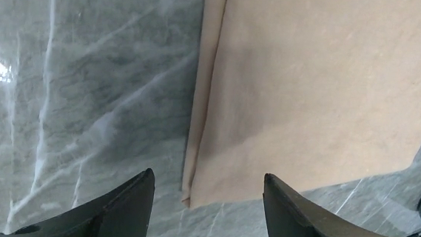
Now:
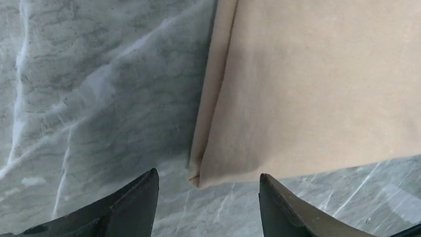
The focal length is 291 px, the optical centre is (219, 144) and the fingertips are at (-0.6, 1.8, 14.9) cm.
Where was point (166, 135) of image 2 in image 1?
[160, 165]
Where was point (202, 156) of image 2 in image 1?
[193, 178]
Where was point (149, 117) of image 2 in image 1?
[146, 150]
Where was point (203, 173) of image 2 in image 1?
[194, 194]
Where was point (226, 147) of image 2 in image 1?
[216, 162]
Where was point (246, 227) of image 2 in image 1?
out of view
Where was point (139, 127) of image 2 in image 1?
[137, 159]
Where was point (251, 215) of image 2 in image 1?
[242, 230]
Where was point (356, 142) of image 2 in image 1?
[332, 163]
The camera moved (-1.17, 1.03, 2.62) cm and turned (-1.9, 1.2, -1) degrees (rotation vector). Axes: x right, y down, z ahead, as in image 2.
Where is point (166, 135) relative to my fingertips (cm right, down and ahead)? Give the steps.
In image 1: (160, 165)
Lens distortion: small
With the camera's turn undone = (160, 165) rotated by (1.9, -1.2, 1) degrees = (153, 154)
Parallax in y = 154 - 135 = 19 px
Pixels from centre = 154 - 144 = 10 px
Depth = (focal length * move down - pixels from centre * move ahead) / parallax = (291 * 1.03 - 10 * 2.62) / 19 = (299.73 - 26.2) / 19 = 273.53 / 19 = 14.4 cm
Right of the camera = (x - centre x) * depth / focal length = (166 - 219) * 14.4 / 291 = -2.6 cm
Down from the camera = (y - centre y) * depth / focal length = (135 - 144) * 14.4 / 291 = -0.4 cm
From the fingertips = (right, down, depth) - fingertips = (-2.6, -0.4, 14.4) - (-0.6, 1.8, 14.9) = (-2.0, -2.2, -0.5) cm
Between the fingers? no
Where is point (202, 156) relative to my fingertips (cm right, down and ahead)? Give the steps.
In image 1: (193, 178)
Lens distortion: small
With the camera's turn undone = (193, 178) rotated by (1.9, -1.2, 1) degrees = (186, 168)
Parallax in x = 186 - 202 = -16 px
Pixels from centre = 186 - 219 = -33 px
Depth = (focal length * move right - pixels from centre * move ahead) / parallax = (291 * (-1.17) - (-33) * 2.62) / (-16) = (-340.47 - (-86.46)) / (-16) = -254.01 / (-16) = 15.9 cm
Right of the camera = (x - centre x) * depth / focal length = (202 - 219) * 15.9 / 291 = -0.9 cm
Down from the camera = (y - centre y) * depth / focal length = (156 - 144) * 15.9 / 291 = 0.7 cm
From the fingertips = (right, down, depth) - fingertips = (-0.9, 0.7, 15.9) - (-0.6, 1.8, 14.9) = (-0.3, -1.1, 1.0) cm
Between the fingers? maybe
